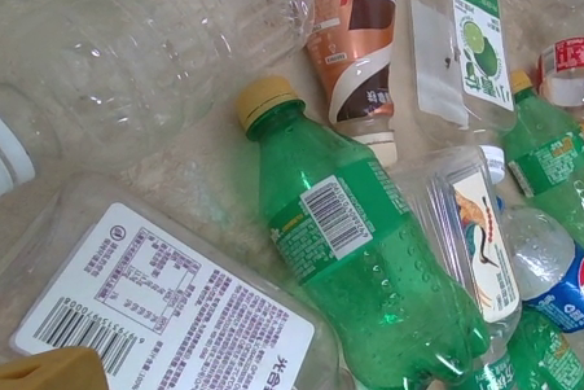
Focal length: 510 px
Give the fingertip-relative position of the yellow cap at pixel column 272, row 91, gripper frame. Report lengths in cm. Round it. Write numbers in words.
left: four centimetres, up: zero centimetres, forward: sixteen centimetres
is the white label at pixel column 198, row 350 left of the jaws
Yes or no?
yes
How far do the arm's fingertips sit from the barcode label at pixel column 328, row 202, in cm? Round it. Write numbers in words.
twelve centimetres
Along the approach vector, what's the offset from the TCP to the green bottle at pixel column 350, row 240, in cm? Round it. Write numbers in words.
ten centimetres
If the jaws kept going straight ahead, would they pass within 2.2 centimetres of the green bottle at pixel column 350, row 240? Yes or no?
no
